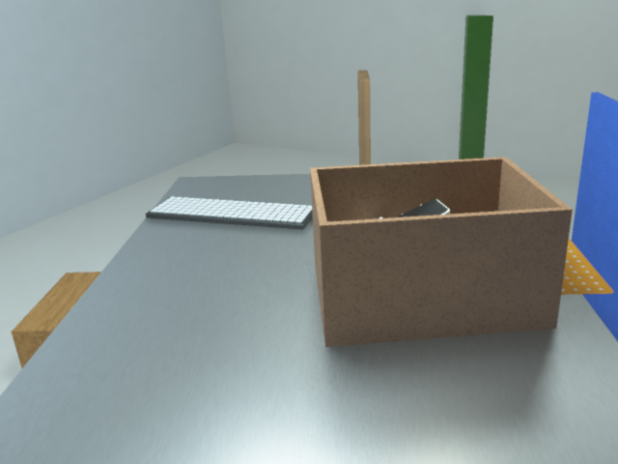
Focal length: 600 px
The real-world distance between the spot at pixel (304,303) and the spot at pixel (295,235) is approximately 32.6 cm.
For the spot at pixel (122,388) versus the spot at pixel (295,235), closer to the camera is the spot at pixel (122,388).
Between the spot at pixel (326,276) and the keyboard at (233,213), the object deeper in the scene is the keyboard at (233,213).
The z-distance from the camera to the spot at pixel (304,303) is 113.4 cm.
The direct distance between the spot at pixel (326,276) and the keyboard at (233,213) works out to 65.0 cm.
